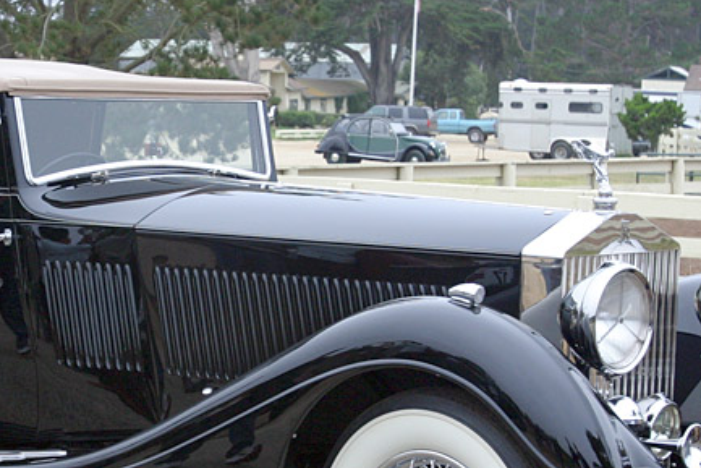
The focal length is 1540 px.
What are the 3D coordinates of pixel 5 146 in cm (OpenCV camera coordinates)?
(-114, -29, 502)

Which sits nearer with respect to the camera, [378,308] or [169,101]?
[378,308]

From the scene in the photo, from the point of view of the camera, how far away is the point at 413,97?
75.5 meters

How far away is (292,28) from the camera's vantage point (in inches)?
885

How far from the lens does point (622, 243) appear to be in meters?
4.61

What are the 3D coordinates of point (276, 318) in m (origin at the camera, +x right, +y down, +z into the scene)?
(-0.22, 0.25, 4.60)

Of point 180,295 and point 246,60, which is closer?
point 180,295

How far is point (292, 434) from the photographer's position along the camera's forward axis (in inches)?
164

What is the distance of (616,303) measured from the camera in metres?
4.23

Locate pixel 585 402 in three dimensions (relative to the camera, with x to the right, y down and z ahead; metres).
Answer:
(0.57, 0.41, 3.78)

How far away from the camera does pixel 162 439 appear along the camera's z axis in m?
4.39

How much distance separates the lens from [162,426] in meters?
4.42

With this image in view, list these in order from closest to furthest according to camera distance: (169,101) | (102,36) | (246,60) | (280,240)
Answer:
(280,240)
(169,101)
(102,36)
(246,60)

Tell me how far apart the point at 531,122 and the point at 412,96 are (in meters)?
23.3

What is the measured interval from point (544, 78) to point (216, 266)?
74.9m

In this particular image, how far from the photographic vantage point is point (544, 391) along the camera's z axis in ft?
12.4

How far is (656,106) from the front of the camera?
46.2 metres

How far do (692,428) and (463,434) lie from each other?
74 cm

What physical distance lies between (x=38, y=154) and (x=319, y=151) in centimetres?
3713

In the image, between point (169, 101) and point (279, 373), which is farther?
point (169, 101)

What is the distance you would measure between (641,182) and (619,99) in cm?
2403

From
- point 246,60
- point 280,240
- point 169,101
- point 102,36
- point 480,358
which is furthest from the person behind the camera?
point 246,60

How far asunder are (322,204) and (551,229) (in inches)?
29.1
